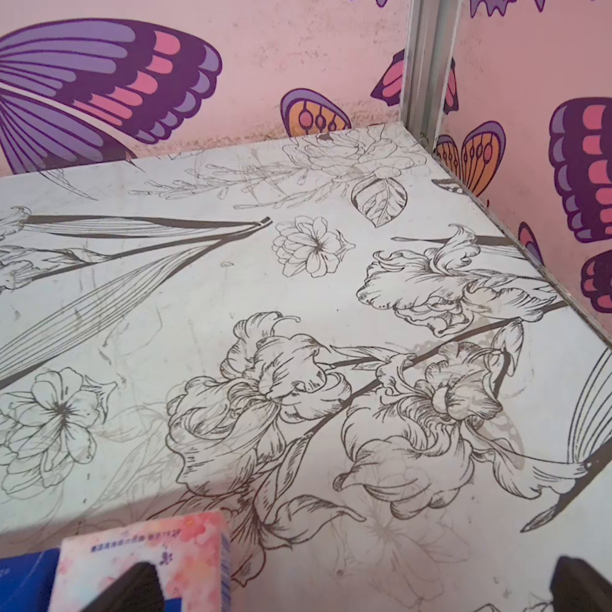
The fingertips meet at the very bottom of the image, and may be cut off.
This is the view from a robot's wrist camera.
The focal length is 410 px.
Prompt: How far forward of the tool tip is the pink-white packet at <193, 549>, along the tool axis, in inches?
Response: 1.3 in

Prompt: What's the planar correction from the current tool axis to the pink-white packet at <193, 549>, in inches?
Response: left 2.2 in; down 1.2 in

